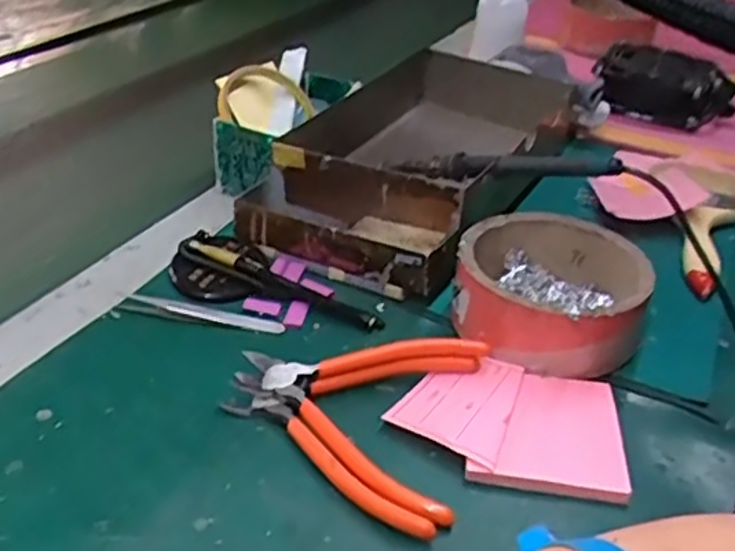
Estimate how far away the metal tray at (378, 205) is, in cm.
65.9
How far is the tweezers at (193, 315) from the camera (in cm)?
51.7
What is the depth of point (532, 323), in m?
0.487
